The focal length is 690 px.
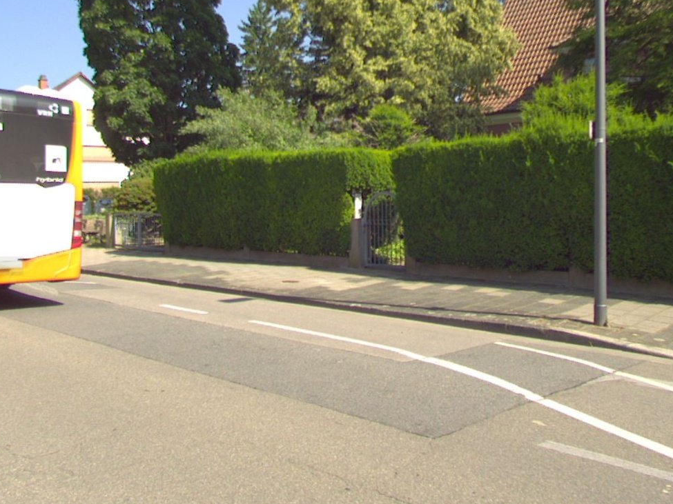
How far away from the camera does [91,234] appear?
9746 mm

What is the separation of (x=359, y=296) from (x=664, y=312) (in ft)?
13.5

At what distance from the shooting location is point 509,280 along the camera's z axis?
37.2 ft

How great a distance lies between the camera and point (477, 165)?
11370mm

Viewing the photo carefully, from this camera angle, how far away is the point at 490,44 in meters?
23.9

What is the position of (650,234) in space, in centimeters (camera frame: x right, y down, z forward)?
(437, -24, 962)

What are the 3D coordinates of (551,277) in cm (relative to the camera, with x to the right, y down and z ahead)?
(341, 39, 1098)

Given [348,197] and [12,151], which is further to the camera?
[348,197]

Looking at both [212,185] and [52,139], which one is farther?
[212,185]

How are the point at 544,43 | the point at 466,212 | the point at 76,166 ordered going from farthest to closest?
the point at 544,43, the point at 466,212, the point at 76,166

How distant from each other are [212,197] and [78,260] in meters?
7.11

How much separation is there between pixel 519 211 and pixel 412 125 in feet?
19.0

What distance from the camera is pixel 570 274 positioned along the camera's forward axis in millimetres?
10773

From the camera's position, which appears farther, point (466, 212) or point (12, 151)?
point (466, 212)

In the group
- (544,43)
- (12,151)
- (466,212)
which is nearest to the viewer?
(12,151)

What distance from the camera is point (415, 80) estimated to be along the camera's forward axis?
19.2 m

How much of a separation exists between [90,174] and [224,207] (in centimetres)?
669

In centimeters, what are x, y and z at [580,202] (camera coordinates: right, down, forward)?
(362, -73, 1024)

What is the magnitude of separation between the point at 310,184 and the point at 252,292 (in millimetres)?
3498

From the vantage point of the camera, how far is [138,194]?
20.9 metres

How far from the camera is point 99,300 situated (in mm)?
10926

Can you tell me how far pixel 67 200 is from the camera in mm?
9398

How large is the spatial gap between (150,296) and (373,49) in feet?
40.5
